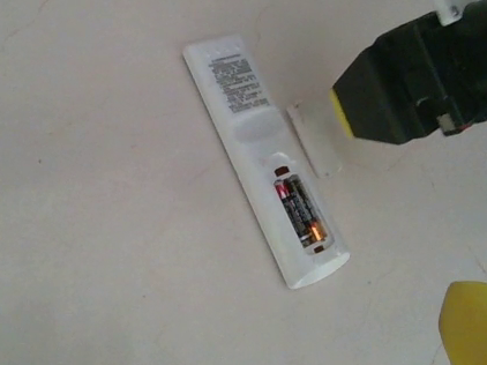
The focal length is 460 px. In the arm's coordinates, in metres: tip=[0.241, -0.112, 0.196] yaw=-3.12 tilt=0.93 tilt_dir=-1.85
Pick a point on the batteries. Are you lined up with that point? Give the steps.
Batteries: at (300, 208)
Where the gripper would land if lowered straight down: (96, 330)
Offset right in the image ≈ 0.124 m
Offset up in the image ≈ 0.074 m
Image right, in the arm's axes = (cos(yaw), sin(yaw)) = (cos(-3.12), sin(-3.12)) = (-1.000, -0.022)
Image up, in the arm's axes = (-sin(yaw), cos(yaw)) = (0.022, -1.000)
Move = offset right * image right + offset up * image up = 0.124 * (-1.000, -0.022) + 0.074 * (0.022, -1.000) = (-0.122, -0.077) m
New position = tip + move = (0.241, -0.112) + (-0.122, -0.077) = (0.119, -0.189) m
Distance to move = sqrt((-0.122)^2 + (-0.077)^2) = 0.144 m
Lined up (within 0.02 m)? 0.144 >= 0.02, so no
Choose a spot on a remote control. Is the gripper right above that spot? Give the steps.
Remote control: at (242, 110)
Where the gripper would land if lowered straight down: (96, 330)
Offset right in the image ≈ 0.084 m
Offset up in the image ≈ 0.139 m
Image right, in the arm's axes = (cos(yaw), sin(yaw)) = (cos(-3.12), sin(-3.12)) = (-1.000, -0.022)
Image up, in the arm's axes = (-sin(yaw), cos(yaw)) = (0.022, -1.000)
Move = offset right * image right + offset up * image up = 0.084 * (-1.000, -0.022) + 0.139 * (0.022, -1.000) = (-0.081, -0.141) m
New position = tip + move = (0.241, -0.112) + (-0.081, -0.141) = (0.160, -0.253) m
Distance to move = sqrt((-0.081)^2 + (-0.141)^2) = 0.163 m
Lined up (within 0.02 m)? 0.163 >= 0.02, so no
